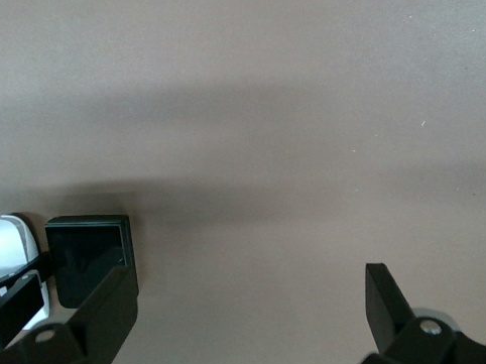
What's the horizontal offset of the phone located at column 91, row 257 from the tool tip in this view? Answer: Estimate: 0.150 metres left.
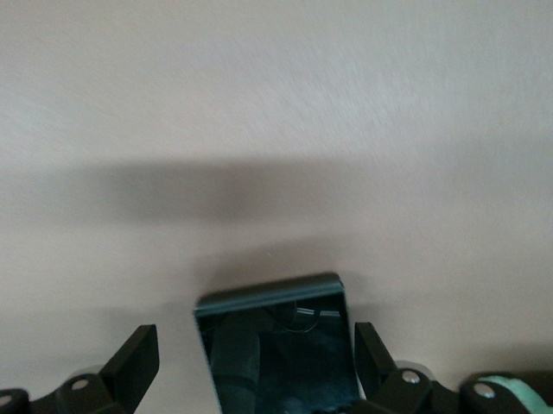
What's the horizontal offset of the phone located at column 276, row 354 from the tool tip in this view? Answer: Estimate: 0.010 metres right.
